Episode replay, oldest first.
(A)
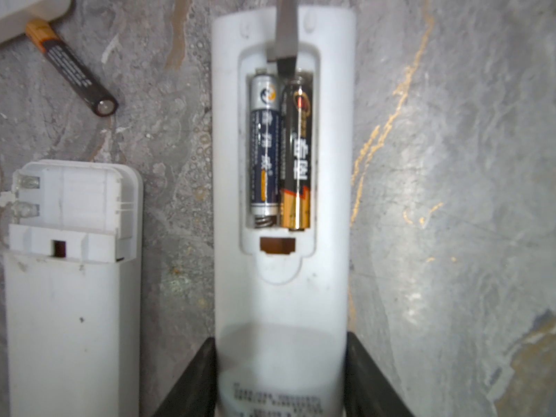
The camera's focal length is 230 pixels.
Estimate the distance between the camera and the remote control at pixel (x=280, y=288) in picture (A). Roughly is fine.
8 centimetres or so.
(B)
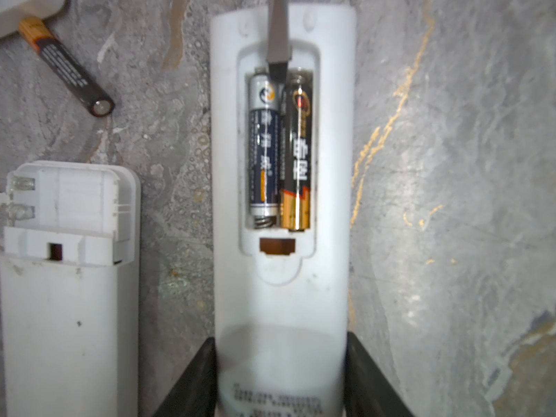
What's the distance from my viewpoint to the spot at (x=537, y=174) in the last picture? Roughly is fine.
The camera is 8 centimetres from the spot at (x=537, y=174) in the last picture.
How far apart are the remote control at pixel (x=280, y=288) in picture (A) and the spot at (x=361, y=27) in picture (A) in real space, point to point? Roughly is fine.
Somewhere around 9 centimetres.
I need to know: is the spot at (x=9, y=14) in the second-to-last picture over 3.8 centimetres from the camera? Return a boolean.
true
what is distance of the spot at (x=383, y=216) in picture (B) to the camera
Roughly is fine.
About 9 centimetres.
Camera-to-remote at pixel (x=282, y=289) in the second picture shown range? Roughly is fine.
Around 8 centimetres.
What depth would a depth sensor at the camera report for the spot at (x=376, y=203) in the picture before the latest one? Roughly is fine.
The camera is 9 centimetres from the spot at (x=376, y=203) in the picture before the latest one.
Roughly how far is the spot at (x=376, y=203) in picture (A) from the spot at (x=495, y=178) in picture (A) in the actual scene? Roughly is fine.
About 4 centimetres, straight-line.
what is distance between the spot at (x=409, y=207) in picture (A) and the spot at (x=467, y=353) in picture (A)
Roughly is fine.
Just about 6 centimetres.
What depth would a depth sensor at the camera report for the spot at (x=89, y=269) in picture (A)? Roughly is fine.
That's 9 centimetres.
